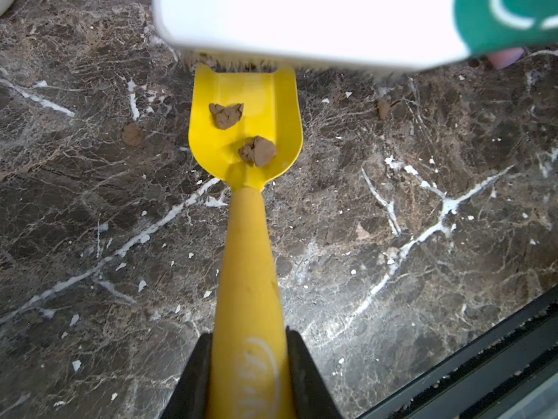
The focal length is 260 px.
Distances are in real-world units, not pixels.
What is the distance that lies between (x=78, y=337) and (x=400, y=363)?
272mm

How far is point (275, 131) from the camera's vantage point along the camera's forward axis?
0.164 metres

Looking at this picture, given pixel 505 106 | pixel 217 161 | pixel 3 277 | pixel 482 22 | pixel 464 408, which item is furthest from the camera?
pixel 505 106

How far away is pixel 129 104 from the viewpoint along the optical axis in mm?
226

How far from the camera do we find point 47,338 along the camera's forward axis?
0.601 feet

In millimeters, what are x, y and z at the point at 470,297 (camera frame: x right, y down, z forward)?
(182, 79, 287)

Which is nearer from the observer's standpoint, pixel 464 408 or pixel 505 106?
pixel 464 408

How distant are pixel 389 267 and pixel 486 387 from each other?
0.428 feet

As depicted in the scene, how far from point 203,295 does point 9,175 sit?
190 millimetres

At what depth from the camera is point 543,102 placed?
35.9cm

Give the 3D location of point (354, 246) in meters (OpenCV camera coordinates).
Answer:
(0.069, 0.032, 0.263)

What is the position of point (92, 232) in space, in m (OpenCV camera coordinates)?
(-0.158, 0.018, 0.202)

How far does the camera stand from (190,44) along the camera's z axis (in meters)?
0.075

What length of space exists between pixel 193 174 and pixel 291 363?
7.50 inches

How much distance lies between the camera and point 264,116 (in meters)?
0.168

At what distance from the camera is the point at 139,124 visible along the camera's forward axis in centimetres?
22.6

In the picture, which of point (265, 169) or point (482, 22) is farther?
point (265, 169)

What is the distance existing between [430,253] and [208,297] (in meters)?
0.219

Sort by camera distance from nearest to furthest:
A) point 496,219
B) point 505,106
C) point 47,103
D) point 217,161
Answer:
point 217,161 → point 47,103 → point 496,219 → point 505,106

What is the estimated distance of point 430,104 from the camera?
31.6 centimetres

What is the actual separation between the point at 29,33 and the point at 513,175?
0.520 meters

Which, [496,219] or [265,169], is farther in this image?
[496,219]

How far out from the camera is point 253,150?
0.145m
